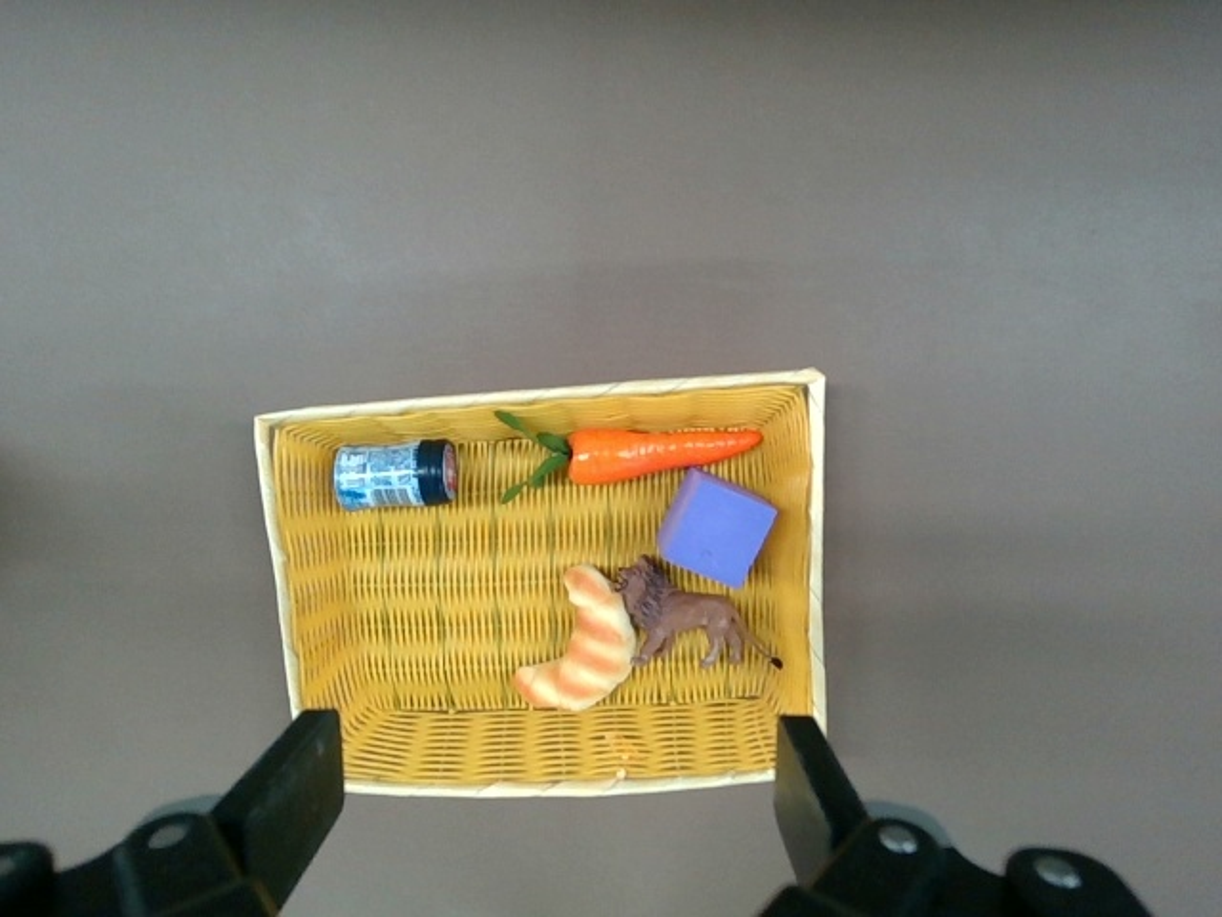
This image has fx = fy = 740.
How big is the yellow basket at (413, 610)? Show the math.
Actual span ≈ 37.8 cm
Edges: (279, 612), (820, 574)
Apparent span = √((820 - 279)² + (612 - 574)²) = 542 px
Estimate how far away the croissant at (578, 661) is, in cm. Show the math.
Actual span ≈ 10.1 cm
Edges: (556, 708), (612, 591)
Apparent span = √((612 - 556)² + (708 - 591)²) = 130 px
Distance = focal length × actual span / apparent span = 740 × 10.1 / 130 = 57.5 cm
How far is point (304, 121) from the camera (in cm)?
54.1
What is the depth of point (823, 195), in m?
0.536
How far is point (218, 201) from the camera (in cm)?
55.0
